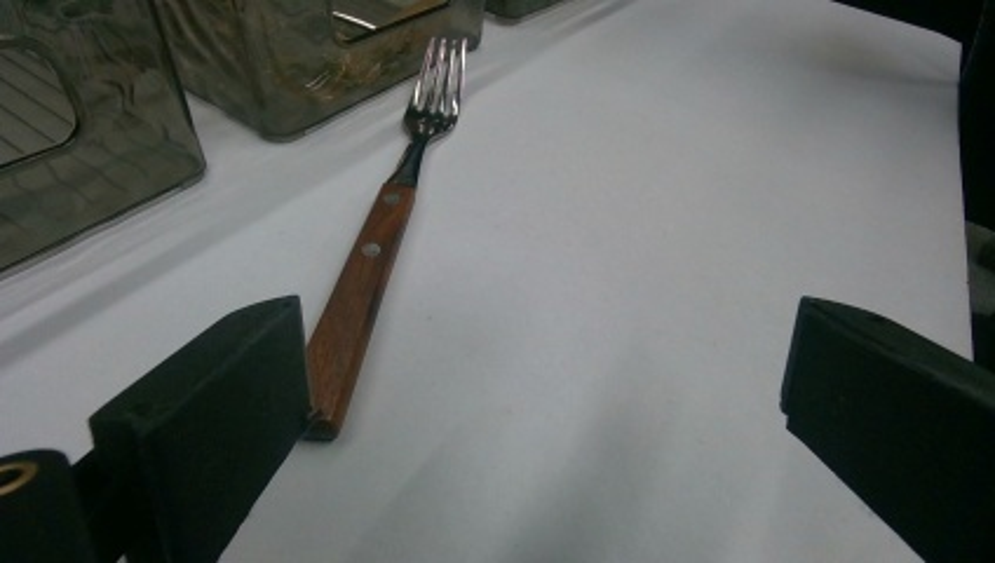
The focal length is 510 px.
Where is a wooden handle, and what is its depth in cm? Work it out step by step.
Location: (341, 338)
Endpoints: (328, 302), (373, 317)
Span in pixels = √((373 - 328)² + (317 - 302)²) = 47 px
Real span ≈ 1.4 cm
Depth = focal length · real span / span in pixels = 510 · 1.4 / 47 = 15.2 cm
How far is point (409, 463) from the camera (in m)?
0.134
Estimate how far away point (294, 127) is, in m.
0.213
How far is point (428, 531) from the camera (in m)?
0.124
